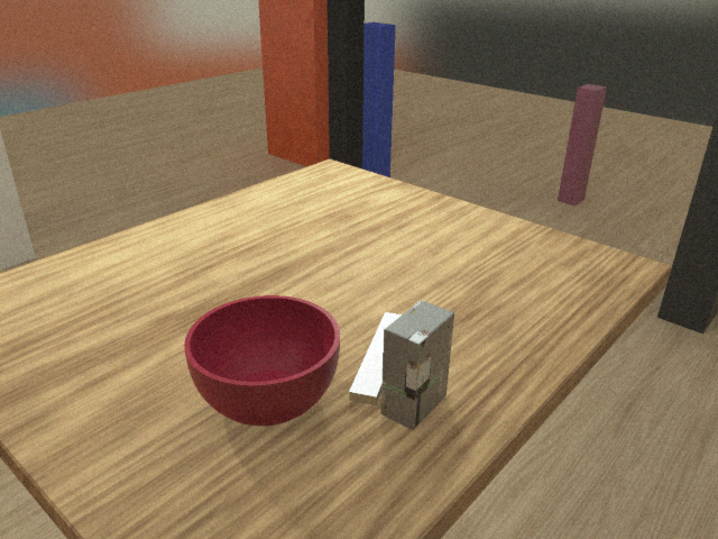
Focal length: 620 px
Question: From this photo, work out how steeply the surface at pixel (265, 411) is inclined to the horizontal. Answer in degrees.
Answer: 75 deg

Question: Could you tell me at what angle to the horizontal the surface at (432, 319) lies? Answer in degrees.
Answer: 0 deg

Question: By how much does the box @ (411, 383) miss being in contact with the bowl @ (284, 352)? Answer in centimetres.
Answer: 3.9 centimetres

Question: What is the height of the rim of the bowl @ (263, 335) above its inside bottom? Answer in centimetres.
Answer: 6.7 centimetres

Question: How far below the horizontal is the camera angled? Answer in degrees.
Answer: 29 deg

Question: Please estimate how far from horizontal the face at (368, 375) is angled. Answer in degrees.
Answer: 0 deg

